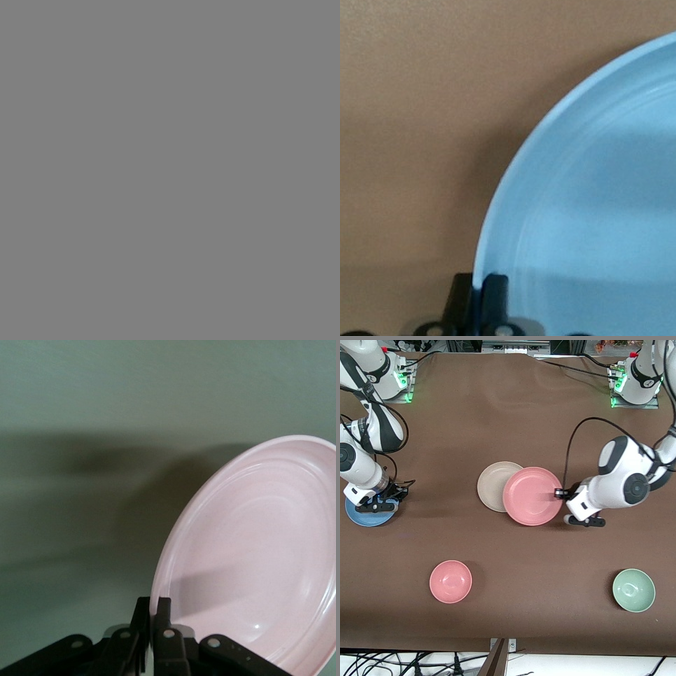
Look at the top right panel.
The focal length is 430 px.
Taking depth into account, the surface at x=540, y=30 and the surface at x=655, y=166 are 7 cm apart.
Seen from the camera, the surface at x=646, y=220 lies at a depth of 16 cm.
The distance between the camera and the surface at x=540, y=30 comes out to 16 cm.
